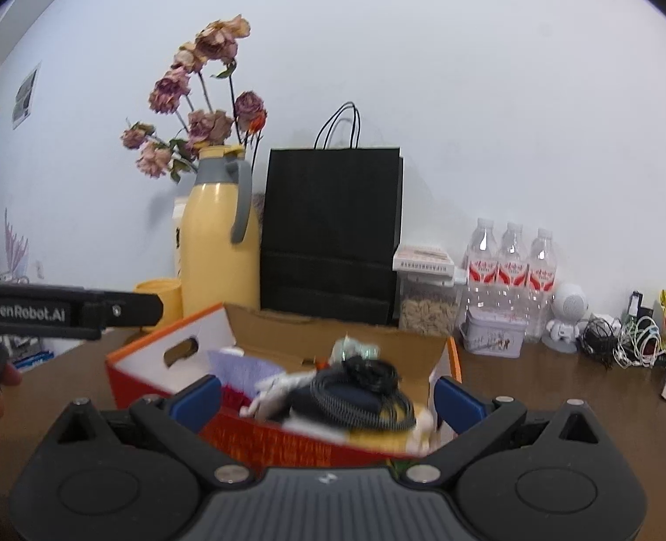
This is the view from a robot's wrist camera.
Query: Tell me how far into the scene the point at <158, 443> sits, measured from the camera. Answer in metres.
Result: about 0.063 metres
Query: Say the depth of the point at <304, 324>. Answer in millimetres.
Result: about 438 millimetres
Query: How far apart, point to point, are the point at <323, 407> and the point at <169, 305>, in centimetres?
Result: about 41.2 centimetres
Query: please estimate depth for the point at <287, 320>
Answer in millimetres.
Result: about 444 millimetres
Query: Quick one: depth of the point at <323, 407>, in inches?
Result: about 8.5 inches
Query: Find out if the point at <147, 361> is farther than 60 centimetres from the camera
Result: no
